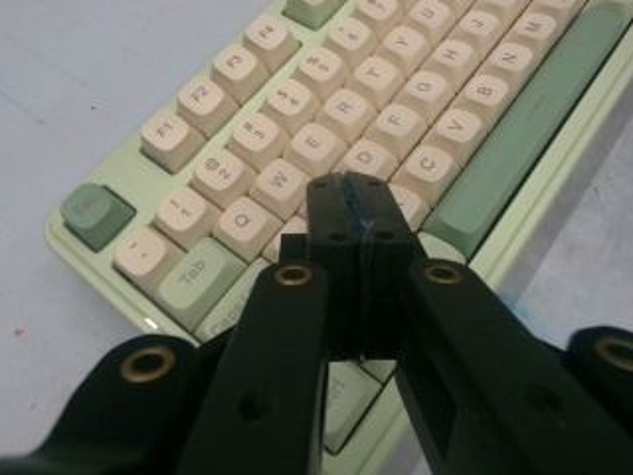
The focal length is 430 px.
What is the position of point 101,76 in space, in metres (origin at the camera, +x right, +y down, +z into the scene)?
(-0.115, -0.087, 0.229)

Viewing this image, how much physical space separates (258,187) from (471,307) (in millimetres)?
93

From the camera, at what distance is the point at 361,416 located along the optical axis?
0.391 feet

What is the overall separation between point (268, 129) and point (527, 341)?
0.116m

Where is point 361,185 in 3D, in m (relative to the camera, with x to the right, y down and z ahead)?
(0.011, -0.013, 0.108)

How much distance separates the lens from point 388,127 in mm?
150

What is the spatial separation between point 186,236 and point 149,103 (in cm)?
10.8

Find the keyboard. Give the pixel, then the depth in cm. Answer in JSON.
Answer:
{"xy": [315, 129], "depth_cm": 15.3}

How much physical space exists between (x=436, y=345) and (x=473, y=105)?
11.2 cm

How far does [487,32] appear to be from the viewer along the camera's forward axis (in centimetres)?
16.3

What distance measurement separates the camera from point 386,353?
89 millimetres

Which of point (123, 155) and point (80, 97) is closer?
point (123, 155)

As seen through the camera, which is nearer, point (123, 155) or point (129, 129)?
point (123, 155)

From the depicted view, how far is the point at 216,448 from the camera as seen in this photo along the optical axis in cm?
4.7

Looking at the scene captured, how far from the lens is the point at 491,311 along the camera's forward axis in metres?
0.068

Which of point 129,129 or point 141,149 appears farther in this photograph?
point 129,129

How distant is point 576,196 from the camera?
0.162m

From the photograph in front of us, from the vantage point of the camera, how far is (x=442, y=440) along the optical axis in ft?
0.227
